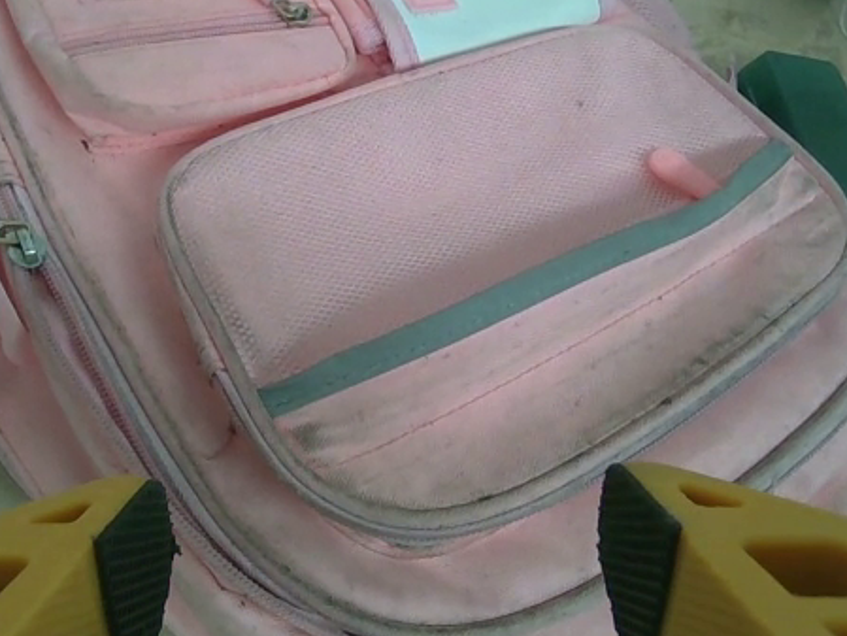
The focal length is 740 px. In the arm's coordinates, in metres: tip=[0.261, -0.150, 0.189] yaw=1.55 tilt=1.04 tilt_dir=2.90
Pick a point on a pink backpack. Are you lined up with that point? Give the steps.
Pink backpack: pixel (300, 180)
Where the gripper would land if it went straight down: (235, 588)
Offset right in the image ≈ 0.006 m
Offset up in the image ≈ 0.107 m
Image right, in the arm's axes = (cos(yaw), sin(yaw)) = (cos(1.55), sin(1.55)) = (0.021, 1.000)
Image up, in the arm's axes = (-sin(yaw), cos(yaw)) = (-1.000, 0.021)
Move = offset right × image right + offset up × image up = 0.006 × (0.021, 1.000) + 0.107 × (-1.000, 0.021) = (-0.107, 0.008) m
New position = tip + move = (0.261, -0.150) + (-0.107, 0.008) = (0.154, -0.142) m
Distance to move = √((-0.107)² + 0.008²) = 0.107 m
Lined up (within 0.02 m)? 0.107 ≥ 0.02, so no
